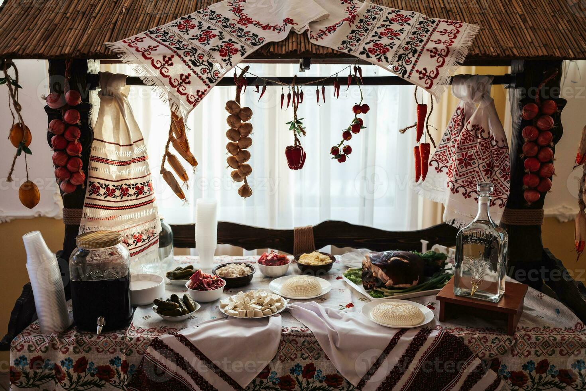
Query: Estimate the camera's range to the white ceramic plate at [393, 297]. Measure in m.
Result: Depth: 1.868 meters.
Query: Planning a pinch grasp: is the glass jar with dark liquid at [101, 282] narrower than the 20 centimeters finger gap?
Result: Yes
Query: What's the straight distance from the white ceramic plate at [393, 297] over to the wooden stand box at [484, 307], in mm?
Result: Roughly 271 millimeters.
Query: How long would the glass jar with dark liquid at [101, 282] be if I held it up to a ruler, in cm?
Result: It measures roughly 24.9 centimeters.
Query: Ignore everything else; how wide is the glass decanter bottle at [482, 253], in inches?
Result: My estimate is 5.0 inches.
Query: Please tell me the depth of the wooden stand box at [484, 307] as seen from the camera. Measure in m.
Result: About 1.682 meters from the camera.
